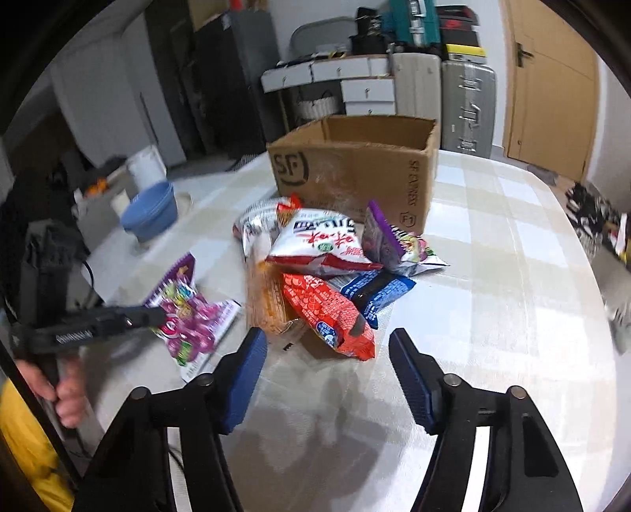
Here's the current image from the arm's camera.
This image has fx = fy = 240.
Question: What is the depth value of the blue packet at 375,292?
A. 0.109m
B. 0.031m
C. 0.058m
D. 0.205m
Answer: D

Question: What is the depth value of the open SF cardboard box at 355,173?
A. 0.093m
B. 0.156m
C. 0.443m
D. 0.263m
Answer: D

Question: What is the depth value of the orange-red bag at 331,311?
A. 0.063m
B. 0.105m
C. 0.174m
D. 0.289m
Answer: C

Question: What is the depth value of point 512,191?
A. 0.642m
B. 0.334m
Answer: B

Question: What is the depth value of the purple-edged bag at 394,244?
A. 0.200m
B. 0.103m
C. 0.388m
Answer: A

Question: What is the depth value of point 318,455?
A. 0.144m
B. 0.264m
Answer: A

